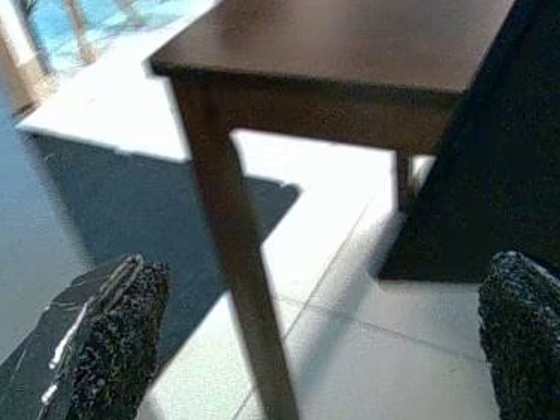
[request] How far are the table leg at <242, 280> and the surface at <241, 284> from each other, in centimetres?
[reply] They're about 0.8 cm apart.
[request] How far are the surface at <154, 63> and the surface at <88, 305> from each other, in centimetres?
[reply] They're about 49.8 cm apart.
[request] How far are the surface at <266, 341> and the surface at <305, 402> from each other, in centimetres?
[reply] They're about 26.4 cm apart.
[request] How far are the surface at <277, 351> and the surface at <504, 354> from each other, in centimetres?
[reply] They're about 68.2 cm apart.
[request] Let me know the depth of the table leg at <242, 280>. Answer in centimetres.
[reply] I'd estimate 68.2 cm.
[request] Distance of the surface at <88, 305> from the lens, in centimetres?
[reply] Maybe 8.7 cm.
